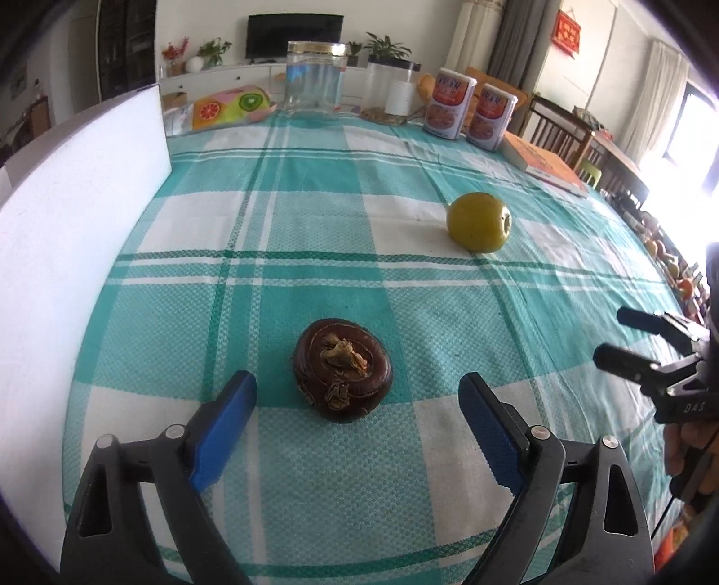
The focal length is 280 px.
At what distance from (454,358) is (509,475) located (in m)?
0.084

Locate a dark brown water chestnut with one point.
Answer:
(343, 370)

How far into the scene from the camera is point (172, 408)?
0.336 ft

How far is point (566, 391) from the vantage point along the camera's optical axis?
13.8 cm

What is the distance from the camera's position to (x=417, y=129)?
1.297 ft

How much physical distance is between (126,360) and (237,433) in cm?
8.4

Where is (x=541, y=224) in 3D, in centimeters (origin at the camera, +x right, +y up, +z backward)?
(21.9, 8.7, -26.8)

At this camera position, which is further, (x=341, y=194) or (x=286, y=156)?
(x=286, y=156)

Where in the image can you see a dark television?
(296,35)

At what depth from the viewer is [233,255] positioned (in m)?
0.165

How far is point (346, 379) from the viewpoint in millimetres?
105

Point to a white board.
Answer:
(77,215)

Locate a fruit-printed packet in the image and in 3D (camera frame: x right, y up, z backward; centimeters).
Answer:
[232, 105], at (-17.2, 26.6, -28.9)

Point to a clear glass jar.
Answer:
(316, 77)

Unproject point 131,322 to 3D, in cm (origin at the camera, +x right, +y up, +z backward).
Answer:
(-13.1, -1.4, -12.3)

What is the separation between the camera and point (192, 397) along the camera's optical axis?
0.108 meters

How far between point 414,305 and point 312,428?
0.297 feet

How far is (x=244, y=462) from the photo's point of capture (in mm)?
97

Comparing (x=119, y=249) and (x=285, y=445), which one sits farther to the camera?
(x=119, y=249)

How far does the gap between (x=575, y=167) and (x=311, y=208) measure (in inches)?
83.19

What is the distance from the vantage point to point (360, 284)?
166mm

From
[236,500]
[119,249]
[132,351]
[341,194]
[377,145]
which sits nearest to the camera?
[236,500]
